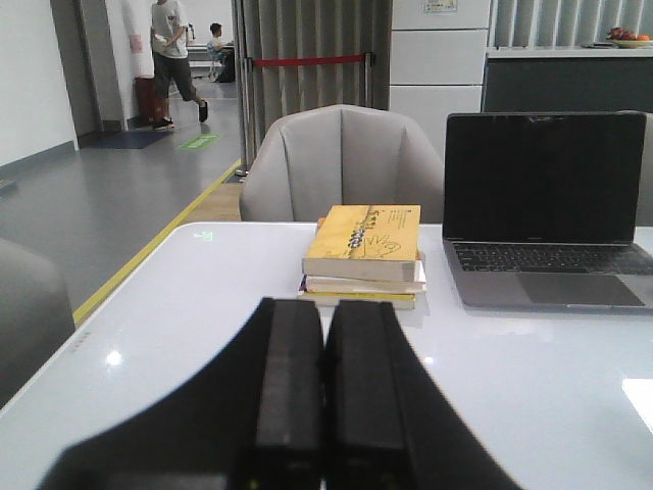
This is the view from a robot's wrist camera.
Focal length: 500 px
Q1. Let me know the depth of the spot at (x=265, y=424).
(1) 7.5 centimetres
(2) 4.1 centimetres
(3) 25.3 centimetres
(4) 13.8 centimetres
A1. 1

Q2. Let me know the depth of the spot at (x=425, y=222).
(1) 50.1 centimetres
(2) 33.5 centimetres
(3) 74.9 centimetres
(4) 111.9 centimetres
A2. 4

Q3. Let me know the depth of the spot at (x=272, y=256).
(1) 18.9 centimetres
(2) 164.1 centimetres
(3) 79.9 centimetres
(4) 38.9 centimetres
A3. 3

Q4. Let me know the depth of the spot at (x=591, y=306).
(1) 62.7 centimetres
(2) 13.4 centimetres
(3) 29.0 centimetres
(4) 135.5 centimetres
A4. 1

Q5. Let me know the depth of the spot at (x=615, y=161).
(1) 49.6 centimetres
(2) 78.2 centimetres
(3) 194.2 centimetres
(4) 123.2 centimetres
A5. 2

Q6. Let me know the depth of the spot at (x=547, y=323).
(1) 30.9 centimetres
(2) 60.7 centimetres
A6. 2

